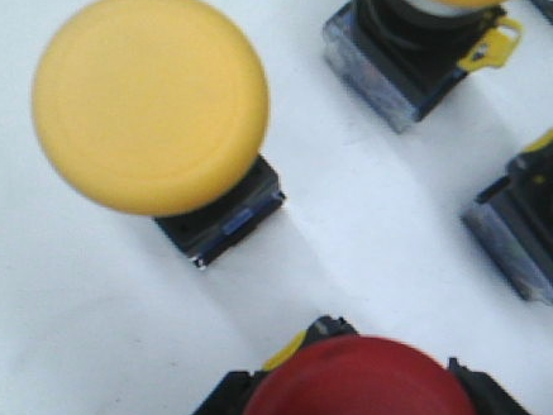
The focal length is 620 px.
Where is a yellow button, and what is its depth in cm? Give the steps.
Pixel: (152, 92)
Opposite edges: (33, 105), (268, 105)
Apparent size = 268 - 33 = 235 px
True size: about 3.8 cm
Distance from the camera = focal length * true size / apparent size = 620 * 3.8 / 235 = 10.0 cm
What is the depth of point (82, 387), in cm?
16.9
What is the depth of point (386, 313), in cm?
18.0
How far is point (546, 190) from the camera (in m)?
0.144
